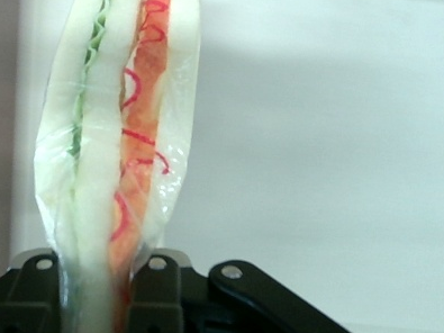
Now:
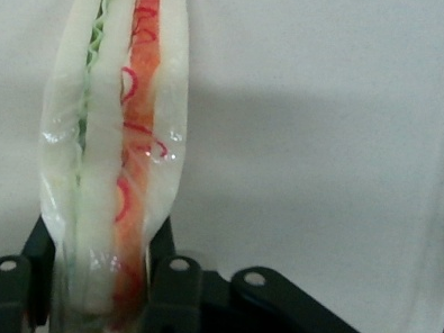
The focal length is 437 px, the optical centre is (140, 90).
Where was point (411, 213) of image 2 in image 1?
out of view
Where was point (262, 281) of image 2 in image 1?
on the gripper
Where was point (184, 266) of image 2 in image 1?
on the gripper
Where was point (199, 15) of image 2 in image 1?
[382, 108]
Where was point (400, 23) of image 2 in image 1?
out of view
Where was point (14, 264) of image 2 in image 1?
on the gripper
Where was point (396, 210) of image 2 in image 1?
out of view
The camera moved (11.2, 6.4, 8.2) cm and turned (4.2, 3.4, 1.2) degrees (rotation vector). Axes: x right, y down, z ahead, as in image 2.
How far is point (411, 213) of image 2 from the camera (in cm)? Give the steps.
Match in image 1: out of view, so can't triangulate
Estimated depth ≈ 23.0 cm
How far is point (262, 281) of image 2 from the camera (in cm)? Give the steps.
Match in image 1: it moves with the camera, so can't triangulate
Estimated depth ≈ 10.7 cm
